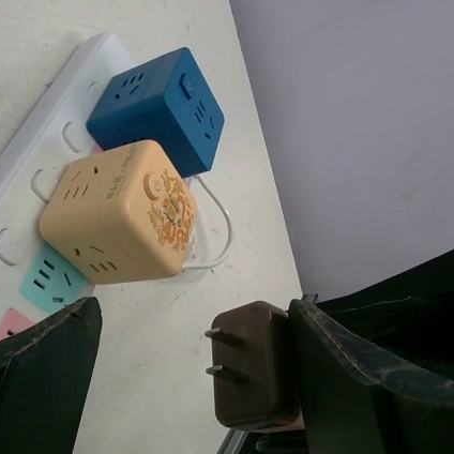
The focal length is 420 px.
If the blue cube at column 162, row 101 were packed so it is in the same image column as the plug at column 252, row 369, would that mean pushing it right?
yes

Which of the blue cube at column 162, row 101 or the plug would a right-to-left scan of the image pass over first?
the plug

